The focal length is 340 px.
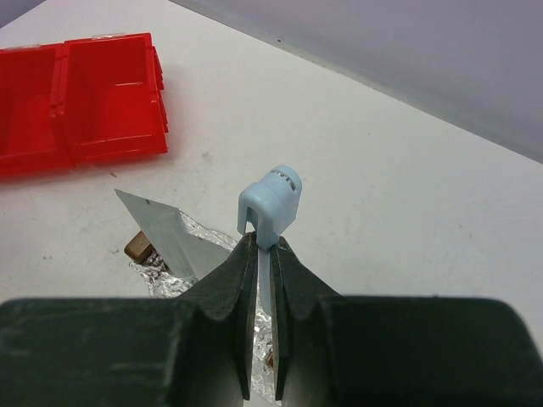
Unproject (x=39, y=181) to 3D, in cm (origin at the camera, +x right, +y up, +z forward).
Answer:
(-31.1, 2.8, 44.6)

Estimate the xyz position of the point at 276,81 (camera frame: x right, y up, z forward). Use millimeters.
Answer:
(11, 199, 550)

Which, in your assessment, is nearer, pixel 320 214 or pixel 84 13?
pixel 320 214

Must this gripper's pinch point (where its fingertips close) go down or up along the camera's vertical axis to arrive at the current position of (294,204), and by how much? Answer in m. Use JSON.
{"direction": "up", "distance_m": 0.018}

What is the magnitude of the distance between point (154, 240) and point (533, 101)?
536 millimetres

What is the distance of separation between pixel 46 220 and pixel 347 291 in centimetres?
38.4

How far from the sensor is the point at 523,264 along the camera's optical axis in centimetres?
40.9

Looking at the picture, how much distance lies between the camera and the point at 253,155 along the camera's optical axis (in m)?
0.478

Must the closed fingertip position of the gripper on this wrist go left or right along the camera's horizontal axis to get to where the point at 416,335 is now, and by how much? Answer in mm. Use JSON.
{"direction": "right", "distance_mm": 17}

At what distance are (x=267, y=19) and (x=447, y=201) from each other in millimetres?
449

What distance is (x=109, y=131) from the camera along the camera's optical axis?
1.588 ft

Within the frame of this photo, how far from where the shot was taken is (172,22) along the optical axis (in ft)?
2.029

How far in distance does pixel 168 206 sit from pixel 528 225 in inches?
18.14

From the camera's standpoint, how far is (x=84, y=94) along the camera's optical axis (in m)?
0.480

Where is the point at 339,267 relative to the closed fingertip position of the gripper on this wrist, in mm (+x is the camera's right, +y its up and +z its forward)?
(87, -60, 253)

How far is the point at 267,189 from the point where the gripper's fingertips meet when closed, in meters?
0.036

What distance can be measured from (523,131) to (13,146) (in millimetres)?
754

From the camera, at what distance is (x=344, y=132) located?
50.2cm

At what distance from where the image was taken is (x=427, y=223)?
0.433 meters

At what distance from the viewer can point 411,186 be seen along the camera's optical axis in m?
0.459

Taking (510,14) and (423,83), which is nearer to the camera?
(510,14)

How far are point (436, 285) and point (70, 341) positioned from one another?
1.417 feet

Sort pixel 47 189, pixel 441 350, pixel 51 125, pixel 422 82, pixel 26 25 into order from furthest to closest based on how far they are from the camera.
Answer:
pixel 26 25, pixel 422 82, pixel 47 189, pixel 51 125, pixel 441 350

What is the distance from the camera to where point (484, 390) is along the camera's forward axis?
0.094ft

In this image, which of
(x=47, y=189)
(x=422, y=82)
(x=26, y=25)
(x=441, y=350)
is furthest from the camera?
(x=26, y=25)

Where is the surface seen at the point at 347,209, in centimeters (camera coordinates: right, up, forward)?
(10.2, -1.0, 44.0)

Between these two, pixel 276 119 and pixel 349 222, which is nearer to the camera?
pixel 349 222
